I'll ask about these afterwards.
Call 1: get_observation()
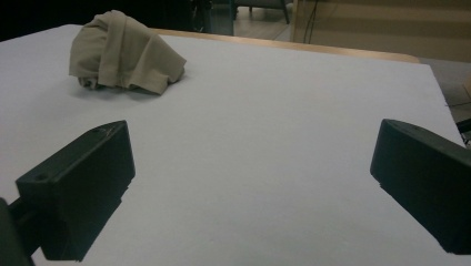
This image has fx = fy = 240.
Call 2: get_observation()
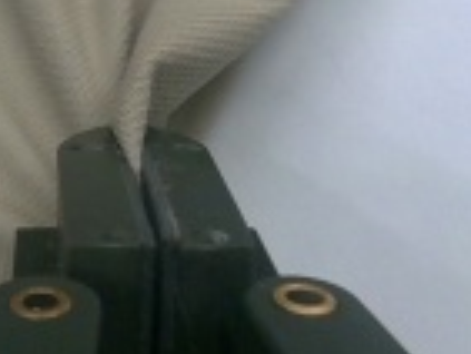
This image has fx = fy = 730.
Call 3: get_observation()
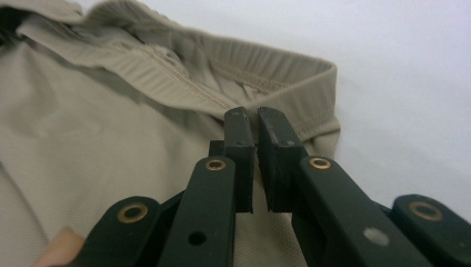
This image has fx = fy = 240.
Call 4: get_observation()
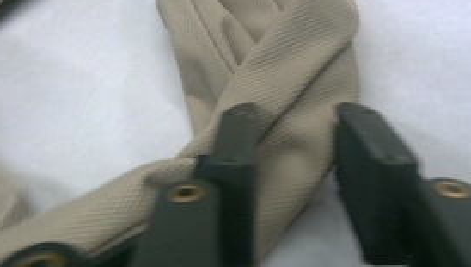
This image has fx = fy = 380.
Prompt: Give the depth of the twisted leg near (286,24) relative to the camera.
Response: about 11.8 centimetres

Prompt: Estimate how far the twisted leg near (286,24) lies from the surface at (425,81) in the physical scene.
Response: about 5.1 centimetres

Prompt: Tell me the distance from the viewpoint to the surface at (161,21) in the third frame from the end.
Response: about 13.9 centimetres

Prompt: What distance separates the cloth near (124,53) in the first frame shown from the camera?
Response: about 30.3 centimetres

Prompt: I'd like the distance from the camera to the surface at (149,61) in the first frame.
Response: about 31.1 centimetres

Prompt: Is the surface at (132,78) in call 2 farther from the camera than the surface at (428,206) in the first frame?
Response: yes

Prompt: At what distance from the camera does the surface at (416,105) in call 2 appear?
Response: about 14.9 centimetres

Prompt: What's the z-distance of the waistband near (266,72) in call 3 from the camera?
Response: about 16.1 centimetres

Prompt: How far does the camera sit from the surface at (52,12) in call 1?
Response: about 69.9 centimetres

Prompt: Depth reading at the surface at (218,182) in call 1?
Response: about 19.0 centimetres

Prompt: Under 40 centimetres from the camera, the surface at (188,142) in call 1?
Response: yes

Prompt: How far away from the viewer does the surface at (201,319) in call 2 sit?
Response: about 8.4 centimetres

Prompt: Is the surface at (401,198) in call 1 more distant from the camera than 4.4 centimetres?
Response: yes

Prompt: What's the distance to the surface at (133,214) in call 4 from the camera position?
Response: about 10.0 centimetres

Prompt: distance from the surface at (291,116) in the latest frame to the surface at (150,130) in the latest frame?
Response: about 5.3 centimetres

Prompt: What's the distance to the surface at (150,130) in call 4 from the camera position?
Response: about 13.4 centimetres

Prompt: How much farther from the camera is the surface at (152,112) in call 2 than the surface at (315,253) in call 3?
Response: 7.0 centimetres

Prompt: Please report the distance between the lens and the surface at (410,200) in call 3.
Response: about 6.2 centimetres

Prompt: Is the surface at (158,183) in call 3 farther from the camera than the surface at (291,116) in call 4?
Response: yes

